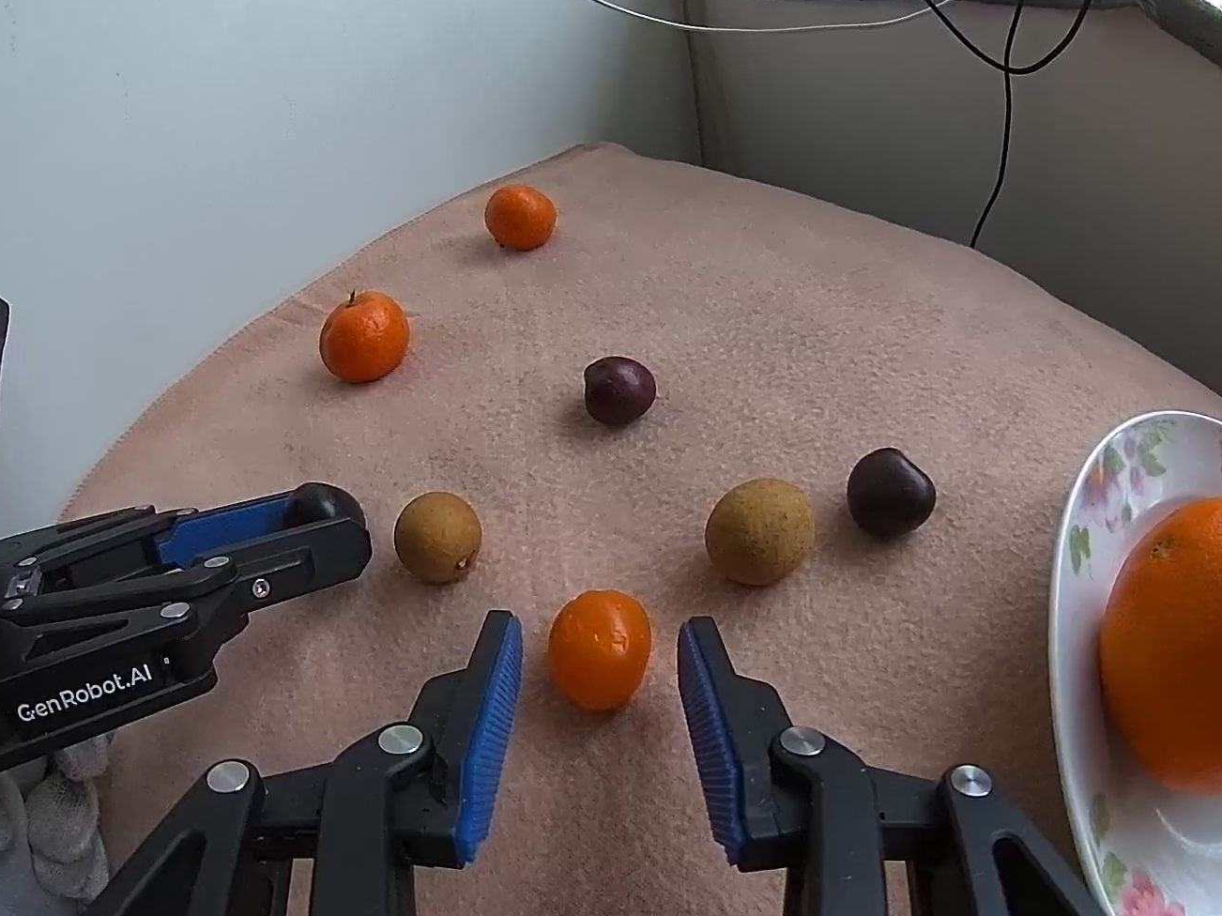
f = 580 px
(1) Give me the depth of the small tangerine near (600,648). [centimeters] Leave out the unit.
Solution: 12
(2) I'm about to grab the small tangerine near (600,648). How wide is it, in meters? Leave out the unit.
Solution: 0.02
